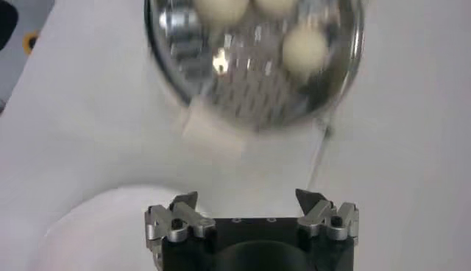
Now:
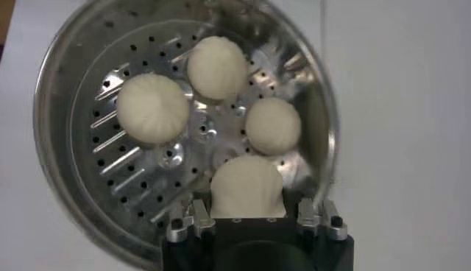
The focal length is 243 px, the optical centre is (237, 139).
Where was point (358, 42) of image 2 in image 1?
[392, 21]
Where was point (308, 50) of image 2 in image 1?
out of view
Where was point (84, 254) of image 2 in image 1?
[116, 116]
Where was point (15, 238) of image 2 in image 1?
[68, 81]
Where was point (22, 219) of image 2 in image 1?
[76, 68]
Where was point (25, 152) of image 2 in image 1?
[90, 15]
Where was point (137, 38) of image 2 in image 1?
out of view
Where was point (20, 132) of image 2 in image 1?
out of view
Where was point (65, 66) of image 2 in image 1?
out of view
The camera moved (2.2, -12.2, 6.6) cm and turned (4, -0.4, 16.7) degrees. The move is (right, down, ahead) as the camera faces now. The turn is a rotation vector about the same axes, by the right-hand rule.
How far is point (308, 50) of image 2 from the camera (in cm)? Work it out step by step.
Same point in image 1: out of view, so can't triangulate
Depth by eye ≈ 29.1 cm
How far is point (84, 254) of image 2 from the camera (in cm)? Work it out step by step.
Same point in image 1: (116, 116)
Lens distortion: small
With the camera's turn undone = (116, 116) rotated by (-4, 0.4, -16.7) degrees = (119, 168)
Disparity in y = 168 − 254 = -86 px
Pixels from centre = 168 − 139 = 29 px
Depth = (focal length × move down − pixels from centre × move ahead) ÷ disparity = (243 × (-12.2) − 29 × 6.6) ÷ (-86) = (-2964.6 − 191.4) ÷ (-86) = -3156 ÷ (-86) = 36.7 cm
